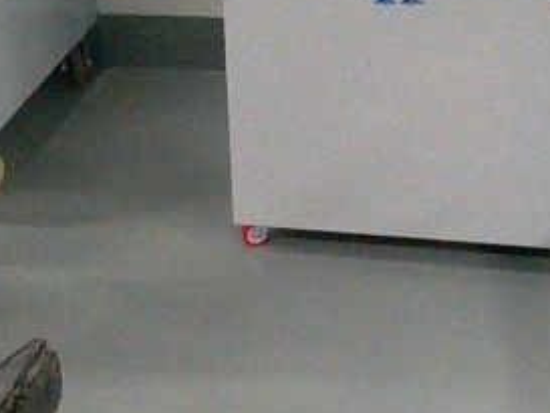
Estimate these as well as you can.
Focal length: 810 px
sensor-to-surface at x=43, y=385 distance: 9.6 cm
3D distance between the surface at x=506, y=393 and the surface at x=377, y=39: 40.0 cm
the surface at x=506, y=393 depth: 82.2 cm
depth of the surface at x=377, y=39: 87.3 cm
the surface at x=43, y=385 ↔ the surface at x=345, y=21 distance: 81.0 cm
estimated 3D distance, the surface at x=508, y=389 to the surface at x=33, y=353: 80.2 cm
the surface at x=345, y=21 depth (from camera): 86.7 cm
